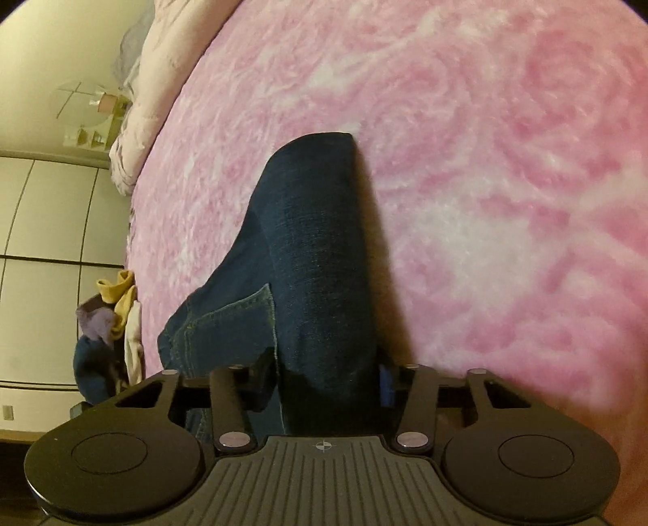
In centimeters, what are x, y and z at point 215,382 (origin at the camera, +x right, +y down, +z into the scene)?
(-3.3, 3.2, 8.5)

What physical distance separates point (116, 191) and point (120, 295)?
5.702ft

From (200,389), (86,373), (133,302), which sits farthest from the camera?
(133,302)

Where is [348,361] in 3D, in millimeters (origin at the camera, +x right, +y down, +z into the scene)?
(10, 32, 115)

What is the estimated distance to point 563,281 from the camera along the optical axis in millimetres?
84

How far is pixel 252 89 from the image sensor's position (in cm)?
33.2

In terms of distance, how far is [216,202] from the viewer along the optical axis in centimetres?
36.5

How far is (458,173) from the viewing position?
0.122 metres

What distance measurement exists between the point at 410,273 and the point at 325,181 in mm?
67

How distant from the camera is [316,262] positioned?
0.142 meters

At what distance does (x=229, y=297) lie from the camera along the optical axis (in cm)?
19.6

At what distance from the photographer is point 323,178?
0.157m

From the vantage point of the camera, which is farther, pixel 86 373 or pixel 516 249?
pixel 86 373

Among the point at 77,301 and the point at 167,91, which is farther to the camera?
the point at 77,301

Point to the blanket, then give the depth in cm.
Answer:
[485,182], 11.1 cm

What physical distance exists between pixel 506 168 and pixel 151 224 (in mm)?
776

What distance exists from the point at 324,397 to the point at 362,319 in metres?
0.040

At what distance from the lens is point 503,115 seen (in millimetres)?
103
